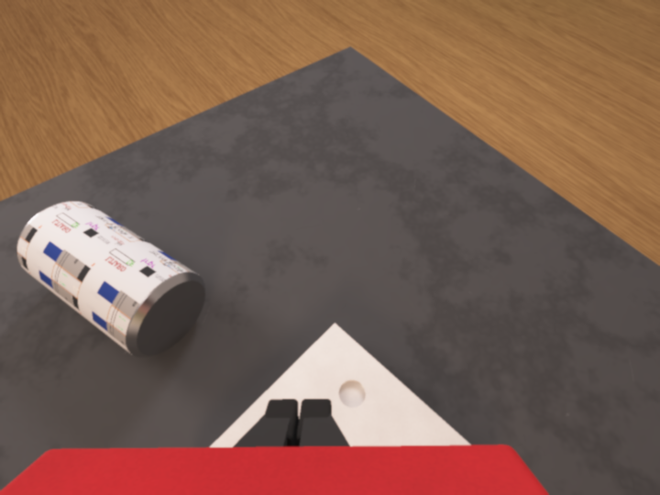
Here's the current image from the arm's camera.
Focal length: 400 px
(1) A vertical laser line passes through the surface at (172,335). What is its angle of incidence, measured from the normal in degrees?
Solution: 90
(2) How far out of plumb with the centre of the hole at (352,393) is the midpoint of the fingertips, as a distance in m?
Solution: 0.042
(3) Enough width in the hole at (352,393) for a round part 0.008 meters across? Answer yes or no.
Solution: Yes.
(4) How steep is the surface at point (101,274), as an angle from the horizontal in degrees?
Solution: 14
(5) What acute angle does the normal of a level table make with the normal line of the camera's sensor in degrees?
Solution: 33
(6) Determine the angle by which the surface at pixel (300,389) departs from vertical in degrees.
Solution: 90
